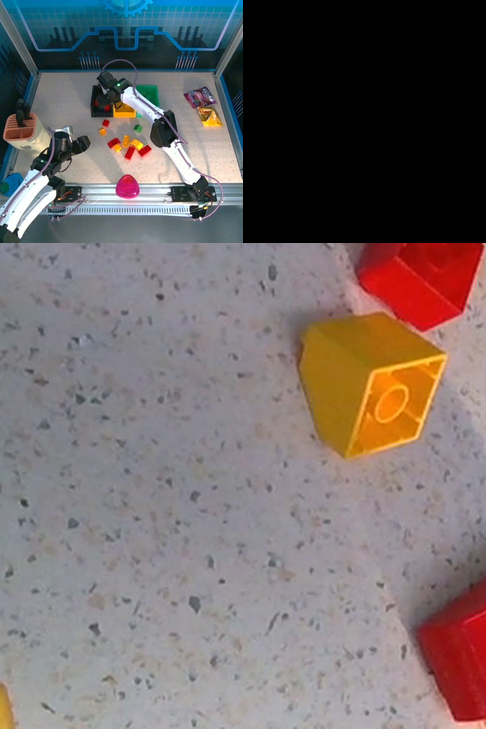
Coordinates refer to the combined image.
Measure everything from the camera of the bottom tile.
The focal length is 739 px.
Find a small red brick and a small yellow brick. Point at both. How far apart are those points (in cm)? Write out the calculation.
Small red brick: pixel (422, 257), depth ≈ 23.7 cm
Small yellow brick: pixel (371, 385), depth ≈ 20.9 cm
Gap in the image plane ≈ 4.9 cm
Depth gap = 23.7 - 20.9 = 2.8 cm
Straight-line distance = √(gap in the image plane² + depth gap²) = √(4.9² + 2.8²) = 5.6 cm
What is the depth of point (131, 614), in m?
0.186
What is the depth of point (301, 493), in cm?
22.0
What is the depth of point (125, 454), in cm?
19.4
